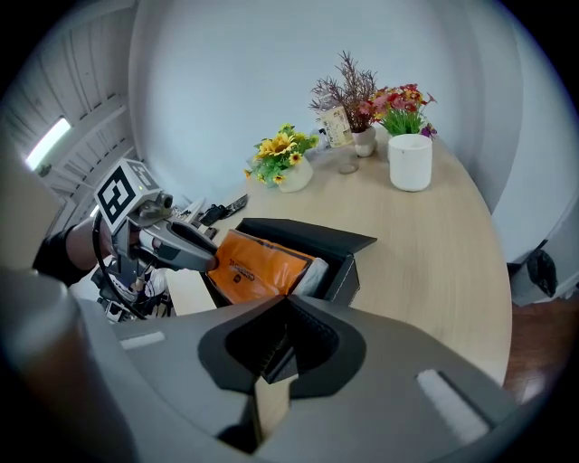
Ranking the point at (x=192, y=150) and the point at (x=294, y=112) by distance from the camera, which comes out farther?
The point at (x=192, y=150).
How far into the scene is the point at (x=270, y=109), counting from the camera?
Approximately 65.0 centimetres.
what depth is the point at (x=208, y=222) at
Approximately 57.7 centimetres.
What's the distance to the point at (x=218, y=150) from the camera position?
Approximately 105.6 centimetres.
